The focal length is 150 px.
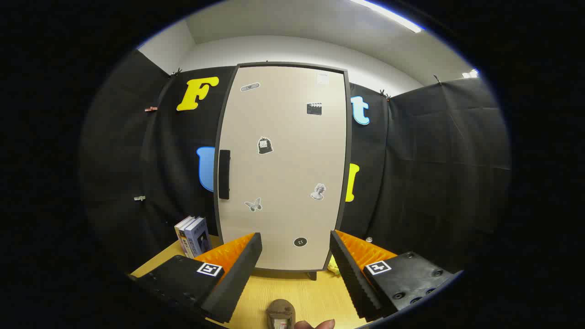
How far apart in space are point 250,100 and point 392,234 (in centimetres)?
129.8

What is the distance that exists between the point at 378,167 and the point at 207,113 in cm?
130.8

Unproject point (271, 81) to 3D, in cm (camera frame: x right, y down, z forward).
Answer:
(-7.7, -32.9, 39.9)

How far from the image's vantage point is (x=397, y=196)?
91.4 centimetres

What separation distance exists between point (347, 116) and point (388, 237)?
1.101m

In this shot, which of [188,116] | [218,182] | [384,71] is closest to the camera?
[218,182]

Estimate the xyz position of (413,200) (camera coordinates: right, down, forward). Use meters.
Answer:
(0.808, 0.234, 0.771)

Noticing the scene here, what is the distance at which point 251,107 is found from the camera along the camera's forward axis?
15.83 inches

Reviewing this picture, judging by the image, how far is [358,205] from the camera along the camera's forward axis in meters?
1.046

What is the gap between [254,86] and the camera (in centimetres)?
39.7

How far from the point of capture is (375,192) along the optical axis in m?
1.056

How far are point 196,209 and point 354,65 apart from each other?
6.383 feet

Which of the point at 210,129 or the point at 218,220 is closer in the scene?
the point at 218,220

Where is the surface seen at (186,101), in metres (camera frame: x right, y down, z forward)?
(-0.781, -0.571, 0.749)

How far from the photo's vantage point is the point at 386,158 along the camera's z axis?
105.2 centimetres

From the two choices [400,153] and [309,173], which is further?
[400,153]

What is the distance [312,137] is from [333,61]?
1.252 m

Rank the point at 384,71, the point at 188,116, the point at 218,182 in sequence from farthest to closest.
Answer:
1. the point at 384,71
2. the point at 188,116
3. the point at 218,182

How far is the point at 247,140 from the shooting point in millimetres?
408

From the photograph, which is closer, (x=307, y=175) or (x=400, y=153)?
(x=307, y=175)

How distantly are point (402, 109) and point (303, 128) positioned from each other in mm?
1002

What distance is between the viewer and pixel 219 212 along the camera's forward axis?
0.406 meters

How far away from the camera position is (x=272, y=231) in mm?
416
